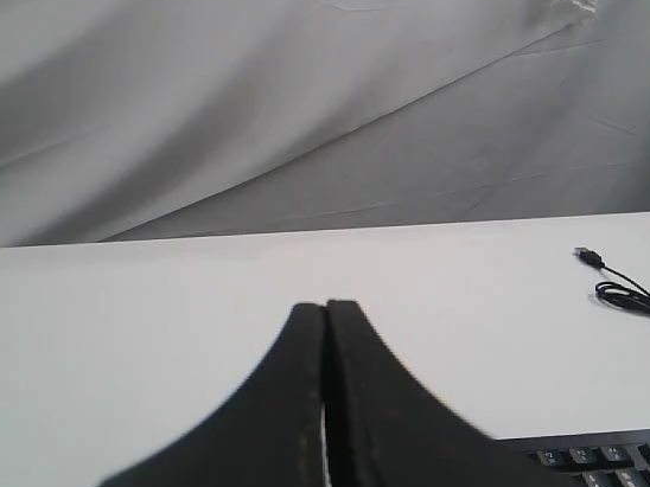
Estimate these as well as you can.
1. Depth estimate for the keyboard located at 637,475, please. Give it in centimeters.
22.8
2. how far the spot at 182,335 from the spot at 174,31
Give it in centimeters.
40.1
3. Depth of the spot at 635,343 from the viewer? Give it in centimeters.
33.8
